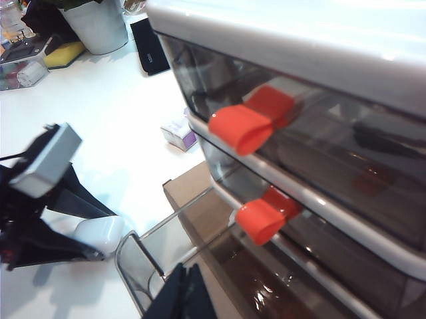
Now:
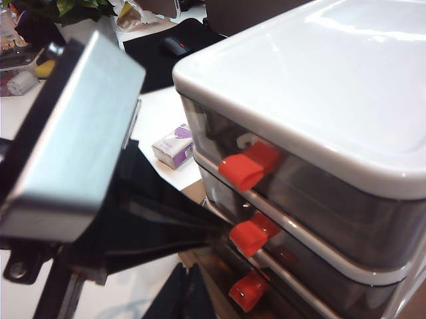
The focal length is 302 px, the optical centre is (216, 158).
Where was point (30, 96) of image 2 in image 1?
[40, 86]
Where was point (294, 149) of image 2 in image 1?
[313, 74]
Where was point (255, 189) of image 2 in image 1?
[264, 153]
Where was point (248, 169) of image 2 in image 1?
[248, 122]
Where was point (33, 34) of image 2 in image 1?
[40, 23]
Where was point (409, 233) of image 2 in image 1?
out of view
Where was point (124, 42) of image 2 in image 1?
[131, 25]
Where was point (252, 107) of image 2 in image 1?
[247, 24]
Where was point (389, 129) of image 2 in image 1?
out of view
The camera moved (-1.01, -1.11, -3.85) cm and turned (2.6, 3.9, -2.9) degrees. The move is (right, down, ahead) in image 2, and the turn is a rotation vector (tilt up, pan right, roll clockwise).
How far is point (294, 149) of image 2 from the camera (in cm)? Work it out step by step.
Match in image 1: (313, 74)
Lens distortion: small
With the camera's turn undone = (313, 74) rotated by (-2.6, -3.9, 2.9) degrees = (293, 94)
Disparity in y = 94 - 149 = -55 px
Pixels from centre = 94 - 158 = -64 px
Depth = (focal length × move down - pixels from centre × move ahead) / disparity = (302 × (-1.11) - (-64) × (-3.85)) / (-55) = (-335.22 - 246.4) / (-55) = -581.62 / (-55) = 10.6 cm
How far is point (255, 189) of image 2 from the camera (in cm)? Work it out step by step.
Match in image 1: (264, 153)
Lens distortion: small
With the camera's turn undone = (264, 153) rotated by (-2.6, -3.9, 2.9) degrees = (243, 169)
Disparity in y = 169 - 189 = -20 px
Pixels from centre = 169 - 158 = 11 px
Depth = (focal length × move down - pixels from centre × move ahead) / disparity = (302 × (-1.11) - 11 × (-3.85)) / (-20) = (-335.22 - (-42.35)) / (-20) = -292.87 / (-20) = 14.6 cm
